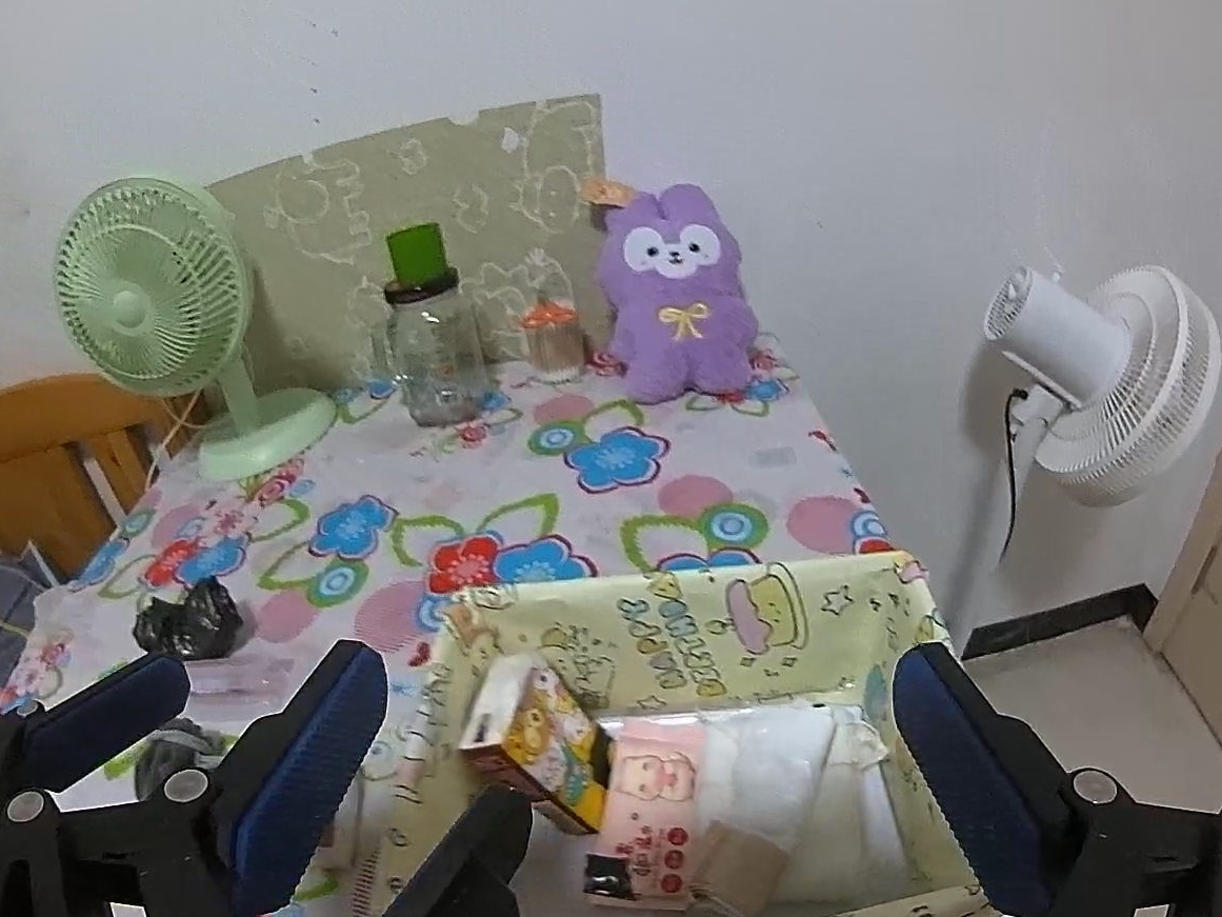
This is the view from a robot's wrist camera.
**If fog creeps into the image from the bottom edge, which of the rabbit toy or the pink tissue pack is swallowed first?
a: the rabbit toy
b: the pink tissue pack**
b: the pink tissue pack

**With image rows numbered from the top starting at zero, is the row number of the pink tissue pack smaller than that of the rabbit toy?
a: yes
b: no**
b: no

